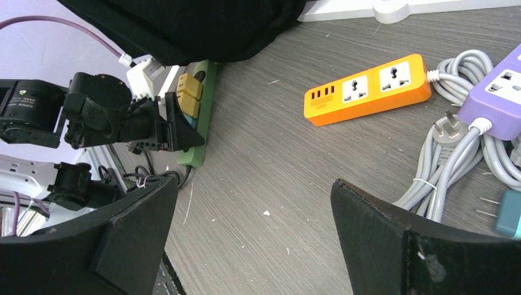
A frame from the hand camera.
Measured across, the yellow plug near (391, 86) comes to 5.6 cm.
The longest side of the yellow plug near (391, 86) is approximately 15.5 cm.
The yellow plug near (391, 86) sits 31.5 cm from the camera.
